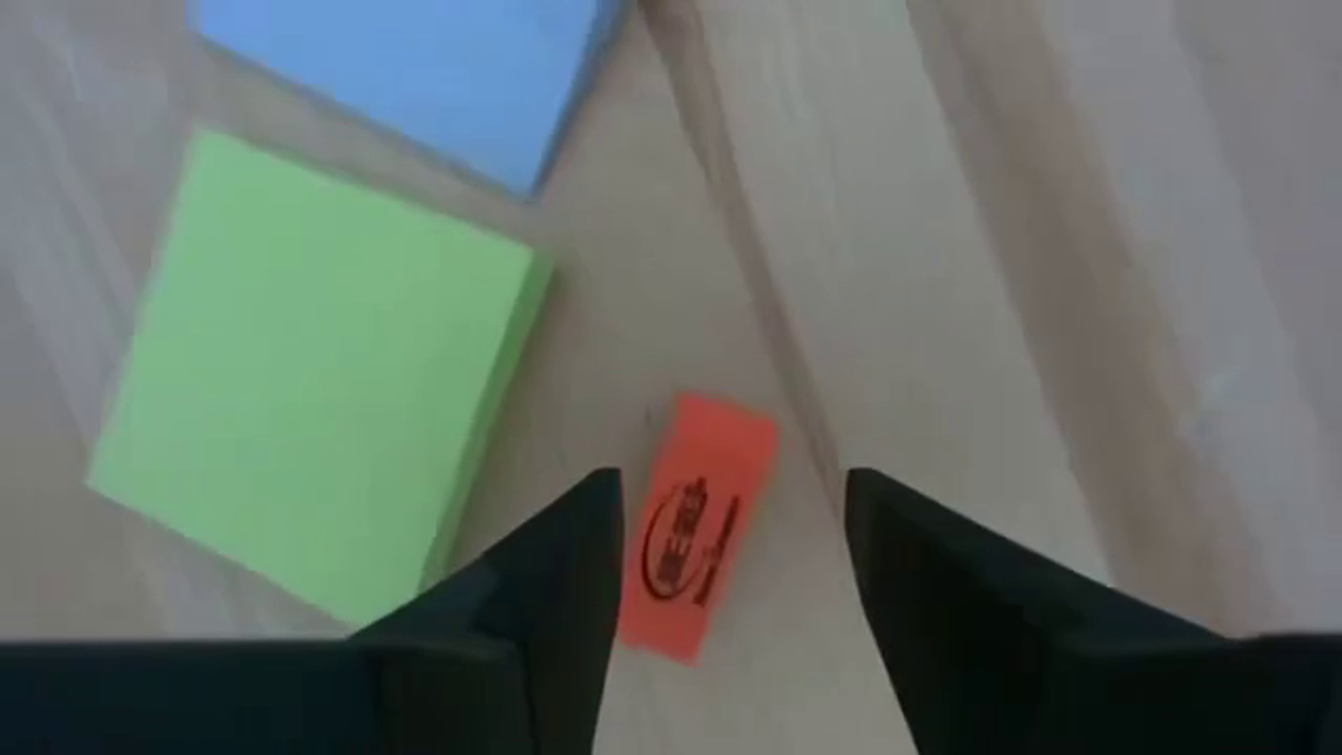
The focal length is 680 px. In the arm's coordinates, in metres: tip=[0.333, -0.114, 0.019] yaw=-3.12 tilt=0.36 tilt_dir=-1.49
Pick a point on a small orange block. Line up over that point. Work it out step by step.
Small orange block: pixel (697, 531)
Spot straight below the gripper: (731, 484)
Offset right in the image ≈ -0.006 m
Offset up in the image ≈ -0.009 m
Image right, in the arm's axes = (cos(yaw), sin(yaw)) = (cos(-3.12), sin(-3.12)) = (-1.000, -0.022)
Image up, in the arm's axes = (-sin(yaw), cos(yaw)) = (0.022, -1.000)
Move = offset right × image right + offset up × image up = -0.006 × (-1.000, -0.022) + (-0.009) × (0.022, -1.000) = (0.006, 0.009) m
New position = tip + move = (0.333, -0.114) + (0.006, 0.009) = (0.339, -0.105) m
Distance to move = √(0.006² + 0.009²) = 0.011 m
Already lined up (within 0.02 m)? 0.011 < 0.02, so yes
